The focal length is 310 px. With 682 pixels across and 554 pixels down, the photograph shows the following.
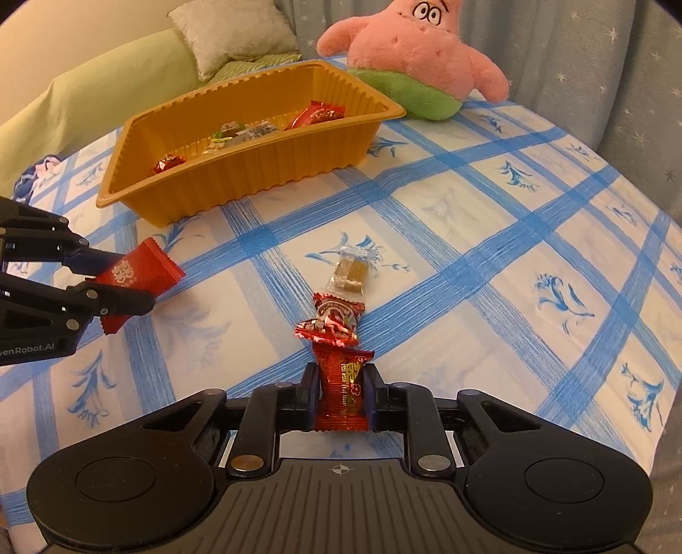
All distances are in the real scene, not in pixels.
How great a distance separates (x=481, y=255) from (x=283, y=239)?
0.156 m

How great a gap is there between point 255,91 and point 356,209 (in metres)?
0.237

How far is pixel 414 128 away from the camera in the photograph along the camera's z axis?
0.350 metres

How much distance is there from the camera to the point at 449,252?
0.765 ft

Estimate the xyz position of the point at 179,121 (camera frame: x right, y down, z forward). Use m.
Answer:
(-0.204, -0.219, 0.322)

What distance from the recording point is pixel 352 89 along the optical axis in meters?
0.287

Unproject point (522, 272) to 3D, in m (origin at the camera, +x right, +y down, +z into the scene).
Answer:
(0.142, -0.017, 0.220)

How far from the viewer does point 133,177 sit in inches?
9.98

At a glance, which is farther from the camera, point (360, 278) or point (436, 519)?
point (360, 278)

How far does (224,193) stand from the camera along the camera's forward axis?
258mm

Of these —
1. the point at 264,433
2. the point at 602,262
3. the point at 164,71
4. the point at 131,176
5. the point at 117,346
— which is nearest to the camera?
the point at 264,433

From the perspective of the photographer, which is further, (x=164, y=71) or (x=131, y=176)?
(x=164, y=71)

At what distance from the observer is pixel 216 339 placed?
0.195 meters

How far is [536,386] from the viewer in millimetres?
169

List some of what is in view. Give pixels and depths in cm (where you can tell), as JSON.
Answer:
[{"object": "red twisted candy", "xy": [336, 320]}, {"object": "orange tray", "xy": [239, 179], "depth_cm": 25.0}, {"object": "grey cushion", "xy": [230, 33], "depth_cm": 82.8}, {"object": "red candy bar wrapper", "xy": [343, 383], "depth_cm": 13.4}]

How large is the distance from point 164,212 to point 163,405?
16.5 cm

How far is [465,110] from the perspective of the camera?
403 mm

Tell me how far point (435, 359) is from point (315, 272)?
0.333 ft
